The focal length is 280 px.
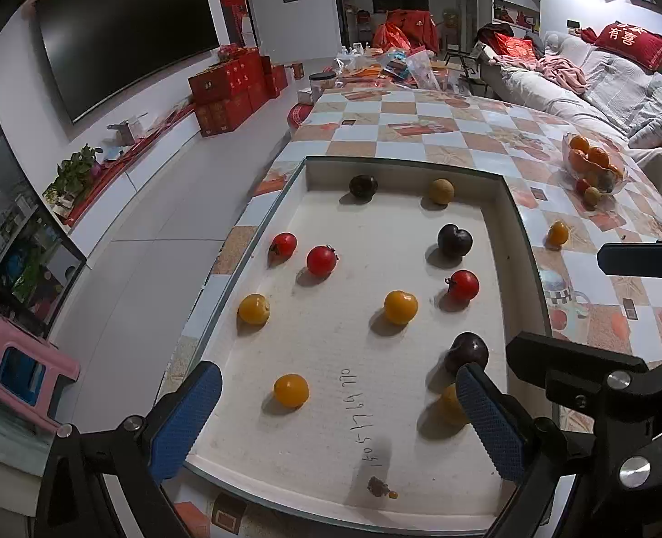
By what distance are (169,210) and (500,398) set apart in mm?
1640

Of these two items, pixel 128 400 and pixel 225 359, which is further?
pixel 128 400

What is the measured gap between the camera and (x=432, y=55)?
5.967 feet

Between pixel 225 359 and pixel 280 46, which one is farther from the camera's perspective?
pixel 280 46

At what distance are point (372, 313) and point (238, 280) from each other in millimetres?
96

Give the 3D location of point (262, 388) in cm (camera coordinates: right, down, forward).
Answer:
(-4.4, 7.5, 16.3)

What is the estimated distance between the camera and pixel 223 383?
0.168 metres

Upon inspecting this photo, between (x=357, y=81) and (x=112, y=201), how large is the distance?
1479mm

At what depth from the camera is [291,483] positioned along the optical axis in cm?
12.3

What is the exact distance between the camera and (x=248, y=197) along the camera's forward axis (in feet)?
4.308

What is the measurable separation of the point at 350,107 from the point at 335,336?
45.7cm

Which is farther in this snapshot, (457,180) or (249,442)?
(457,180)

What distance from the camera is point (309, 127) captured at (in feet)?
1.383

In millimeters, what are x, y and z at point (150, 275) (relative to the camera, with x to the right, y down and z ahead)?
(-801, 21, 1063)

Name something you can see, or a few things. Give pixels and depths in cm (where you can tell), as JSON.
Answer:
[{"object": "shallow white tray", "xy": [315, 464], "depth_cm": 12.9}, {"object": "glass bowl", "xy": [593, 167]}, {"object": "sofa", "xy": [608, 85]}]

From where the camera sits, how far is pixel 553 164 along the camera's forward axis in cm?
31.0

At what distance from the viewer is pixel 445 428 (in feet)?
0.435

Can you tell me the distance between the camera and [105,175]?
1.231m
